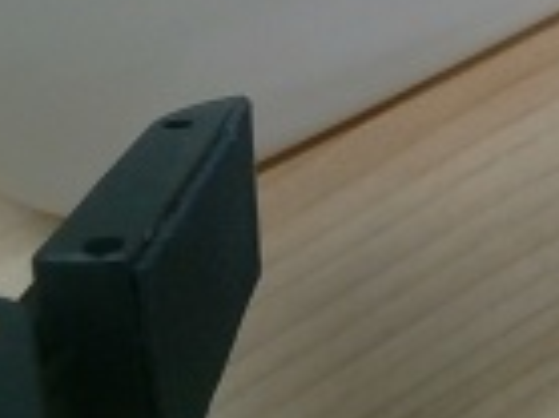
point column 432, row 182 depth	19cm
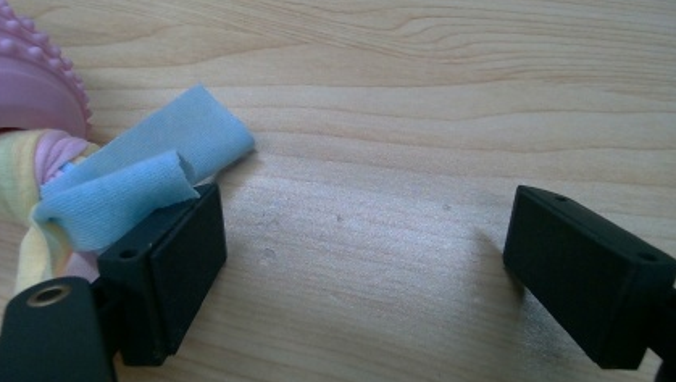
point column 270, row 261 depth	10cm
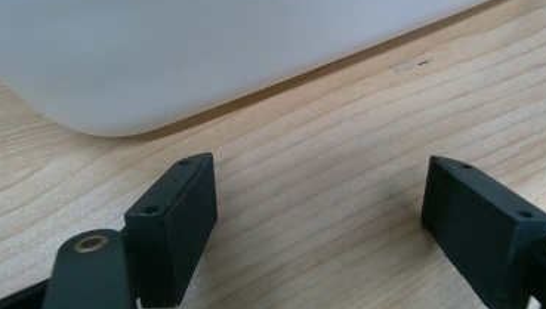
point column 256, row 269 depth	10cm
